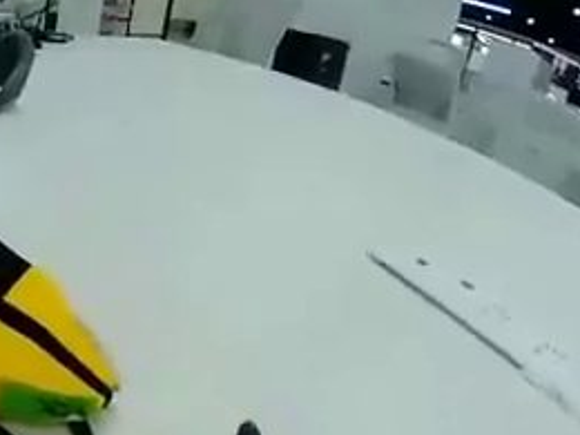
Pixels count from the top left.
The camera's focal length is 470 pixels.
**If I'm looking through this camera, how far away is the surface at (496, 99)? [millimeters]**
916 mm

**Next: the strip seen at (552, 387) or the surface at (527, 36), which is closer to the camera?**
the strip seen at (552, 387)

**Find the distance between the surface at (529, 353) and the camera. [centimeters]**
23.8 cm

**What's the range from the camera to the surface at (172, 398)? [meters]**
0.155 m

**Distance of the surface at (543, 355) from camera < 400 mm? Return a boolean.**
true

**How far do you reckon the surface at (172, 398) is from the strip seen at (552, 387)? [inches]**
7.7 in

